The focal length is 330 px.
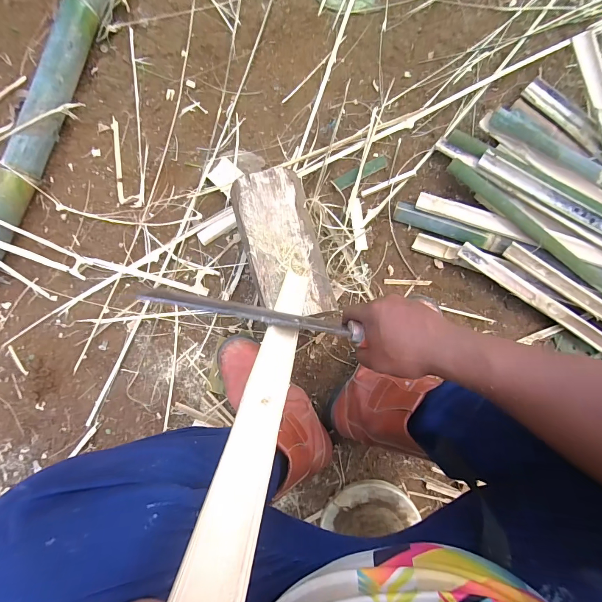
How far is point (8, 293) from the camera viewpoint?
0.758m

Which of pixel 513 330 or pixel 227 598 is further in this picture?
pixel 513 330

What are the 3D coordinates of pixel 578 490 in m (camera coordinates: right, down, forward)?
(0.270, 0.185, 0.319)

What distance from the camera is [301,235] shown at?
55.6 centimetres

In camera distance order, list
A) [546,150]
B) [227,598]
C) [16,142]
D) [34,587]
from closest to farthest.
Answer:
1. [227,598]
2. [34,587]
3. [546,150]
4. [16,142]

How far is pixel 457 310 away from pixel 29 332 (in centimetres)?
92.6

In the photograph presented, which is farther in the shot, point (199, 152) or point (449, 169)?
point (199, 152)

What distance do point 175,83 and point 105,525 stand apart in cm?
83.1

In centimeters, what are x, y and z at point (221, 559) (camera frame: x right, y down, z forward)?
(-4.1, 13.4, 17.0)

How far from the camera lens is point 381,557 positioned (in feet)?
0.919

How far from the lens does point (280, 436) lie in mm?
457

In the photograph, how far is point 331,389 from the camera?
659 mm

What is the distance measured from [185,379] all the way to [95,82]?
706 millimetres

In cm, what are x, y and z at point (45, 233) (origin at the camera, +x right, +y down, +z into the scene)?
(-59.0, -15.6, 75.5)

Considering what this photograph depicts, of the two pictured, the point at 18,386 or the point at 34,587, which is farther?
the point at 18,386

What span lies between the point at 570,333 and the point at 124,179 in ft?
3.166

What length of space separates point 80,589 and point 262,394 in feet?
0.629

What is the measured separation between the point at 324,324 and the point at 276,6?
763 mm

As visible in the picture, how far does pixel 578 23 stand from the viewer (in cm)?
65.9

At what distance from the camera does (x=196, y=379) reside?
697 mm

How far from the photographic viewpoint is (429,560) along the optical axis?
262 millimetres

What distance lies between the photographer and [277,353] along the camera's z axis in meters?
0.325

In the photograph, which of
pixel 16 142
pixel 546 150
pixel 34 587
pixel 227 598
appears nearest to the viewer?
pixel 227 598
